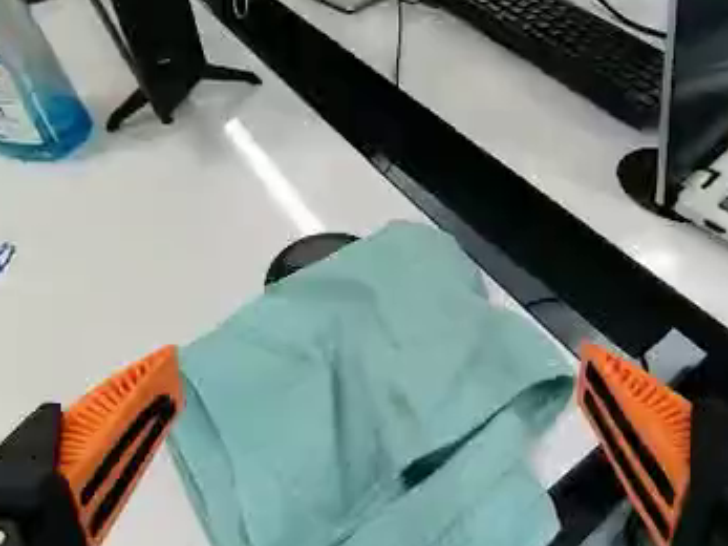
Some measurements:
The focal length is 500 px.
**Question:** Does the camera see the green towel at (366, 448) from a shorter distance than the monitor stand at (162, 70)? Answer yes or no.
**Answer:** Yes

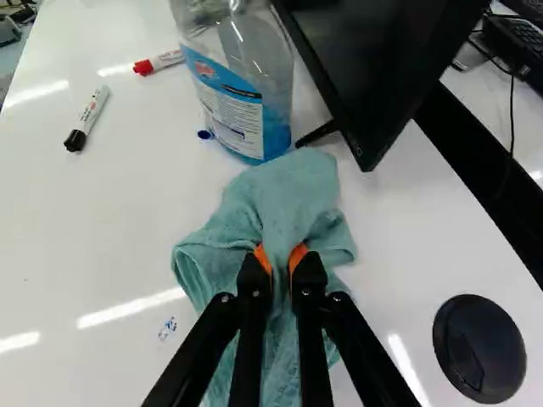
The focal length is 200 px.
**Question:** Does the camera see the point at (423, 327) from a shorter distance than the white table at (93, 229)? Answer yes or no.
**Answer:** Yes

